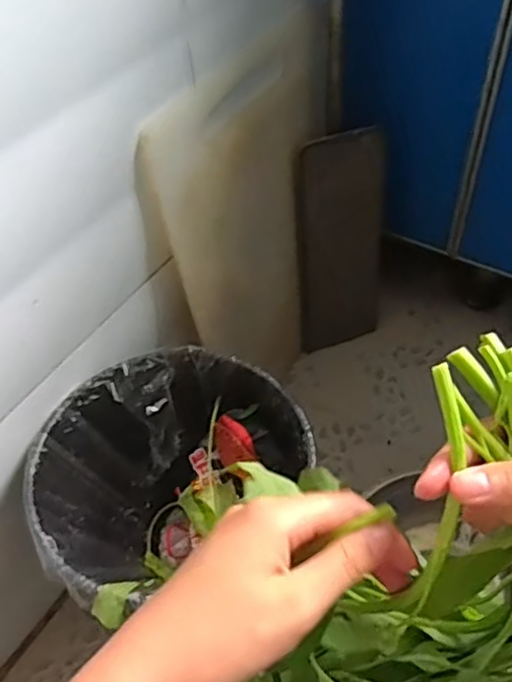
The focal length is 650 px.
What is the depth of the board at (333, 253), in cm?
88.5
